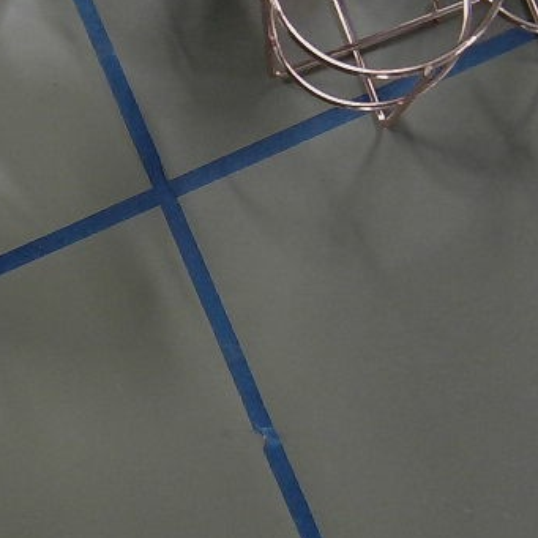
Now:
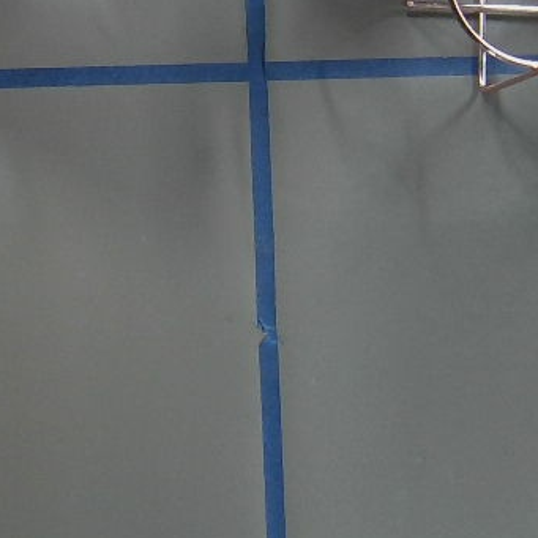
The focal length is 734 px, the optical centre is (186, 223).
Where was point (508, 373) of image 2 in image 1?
[526, 390]
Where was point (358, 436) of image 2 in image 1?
[395, 506]
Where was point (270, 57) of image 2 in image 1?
[171, 175]
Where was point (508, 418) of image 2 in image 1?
out of view
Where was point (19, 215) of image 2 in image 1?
[3, 405]
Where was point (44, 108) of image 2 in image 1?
out of view
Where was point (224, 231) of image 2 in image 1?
[190, 351]
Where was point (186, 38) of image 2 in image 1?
[90, 188]
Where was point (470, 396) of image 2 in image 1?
[495, 428]
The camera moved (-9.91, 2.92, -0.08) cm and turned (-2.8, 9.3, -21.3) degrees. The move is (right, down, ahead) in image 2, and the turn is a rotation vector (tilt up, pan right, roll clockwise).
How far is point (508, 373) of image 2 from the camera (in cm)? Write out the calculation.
In image 1: (526, 390)
Lens distortion: small
With the camera's turn undone = (526, 390) rotated by (2.8, -9.3, 21.3) degrees = (319, 429)
Disparity in x = 319 - 508 = -189 px
Pixels from centre = 319 - 186 = 133 px
Depth = (focal length * move right - pixels from centre * move ahead) / disparity = (734 * (-9.91) - 133 * (-0.08)) / (-189) = (-7273.94 - (-10.64)) / (-189) = -7263.3 / (-189) = 38.4 cm
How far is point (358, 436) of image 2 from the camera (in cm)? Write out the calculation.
In image 1: (395, 506)
Lens distortion: small
With the camera's turn undone = (395, 506) rotated by (2.8, -9.3, 21.3) degrees = (166, 494)
Disparity in x = 166 - 358 = -192 px
Pixels from centre = 166 - 186 = -20 px
Depth = (focal length * move right - pixels from centre * move ahead) / disparity = (734 * (-9.91) - (-20) * (-0.08)) / (-192) = (-7273.94 - 1.6) / (-192) = -7275.54 / (-192) = 37.9 cm
